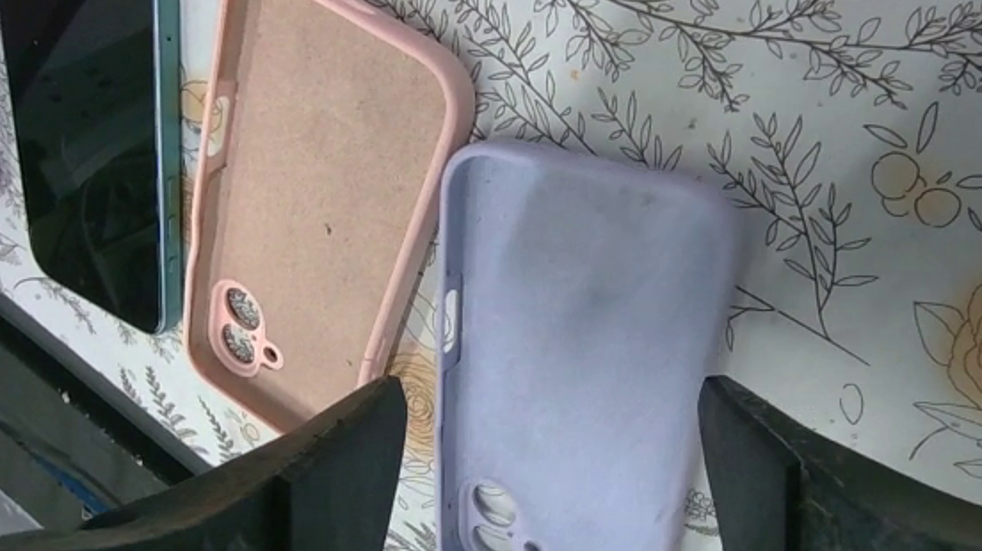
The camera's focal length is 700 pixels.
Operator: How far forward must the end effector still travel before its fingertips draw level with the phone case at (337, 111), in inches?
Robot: 3.2
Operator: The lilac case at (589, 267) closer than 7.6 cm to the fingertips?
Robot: yep
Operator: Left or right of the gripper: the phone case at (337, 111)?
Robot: left
